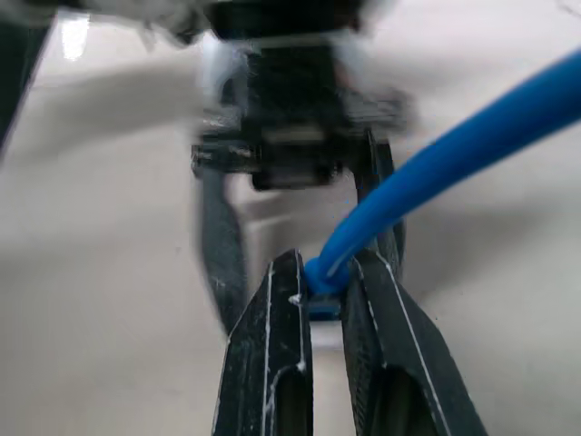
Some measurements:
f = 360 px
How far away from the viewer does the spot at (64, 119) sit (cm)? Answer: 23.9 cm
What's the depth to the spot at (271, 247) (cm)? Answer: 15.3 cm
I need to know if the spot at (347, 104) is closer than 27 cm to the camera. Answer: yep
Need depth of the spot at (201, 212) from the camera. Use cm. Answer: 12.6 cm
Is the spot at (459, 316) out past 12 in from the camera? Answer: nope
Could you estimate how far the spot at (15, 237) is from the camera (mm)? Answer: 180 mm
